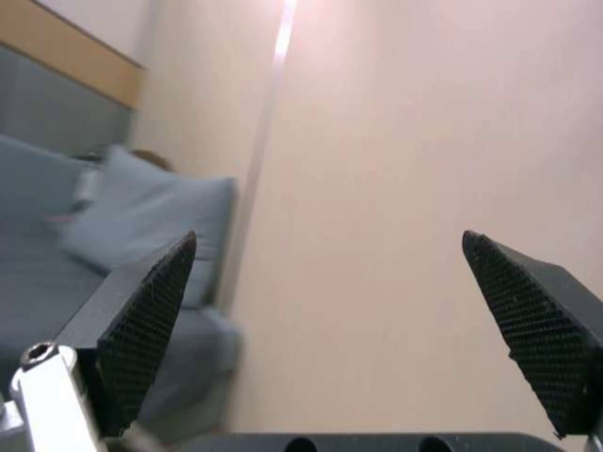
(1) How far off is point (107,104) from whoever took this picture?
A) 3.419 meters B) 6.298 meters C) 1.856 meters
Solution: C)
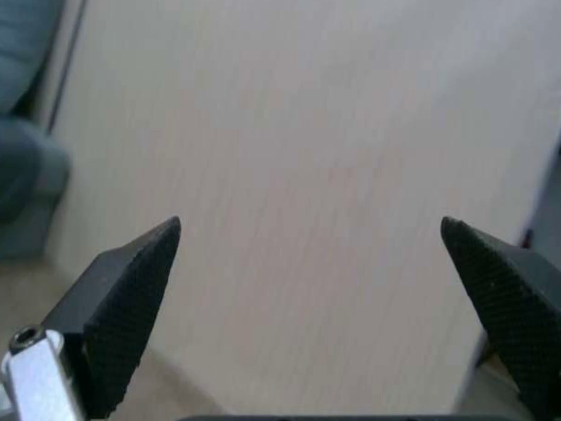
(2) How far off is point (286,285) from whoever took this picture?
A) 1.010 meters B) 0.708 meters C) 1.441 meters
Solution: B)
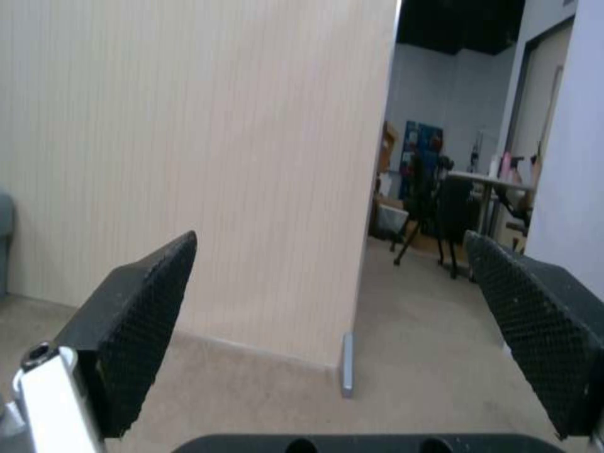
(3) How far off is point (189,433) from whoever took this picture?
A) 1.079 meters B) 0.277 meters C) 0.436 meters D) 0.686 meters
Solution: D)
